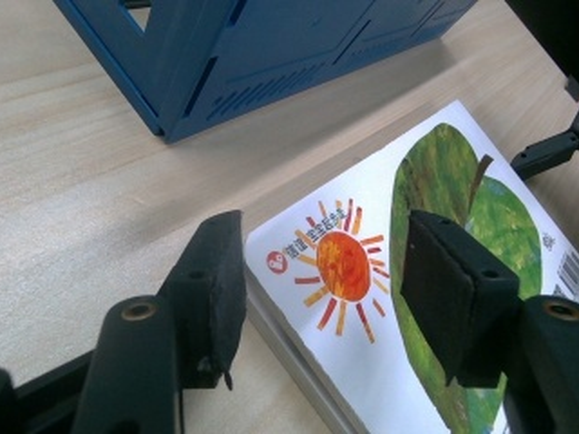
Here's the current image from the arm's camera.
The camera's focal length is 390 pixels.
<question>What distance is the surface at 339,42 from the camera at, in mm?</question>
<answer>155 millimetres</answer>
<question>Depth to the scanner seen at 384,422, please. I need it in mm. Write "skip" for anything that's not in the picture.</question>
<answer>skip</answer>
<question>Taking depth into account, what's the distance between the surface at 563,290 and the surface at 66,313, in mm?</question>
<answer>227 millimetres</answer>
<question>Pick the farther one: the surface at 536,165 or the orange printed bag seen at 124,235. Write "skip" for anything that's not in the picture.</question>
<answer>skip</answer>
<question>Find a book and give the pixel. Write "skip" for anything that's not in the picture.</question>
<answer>442,174</answer>
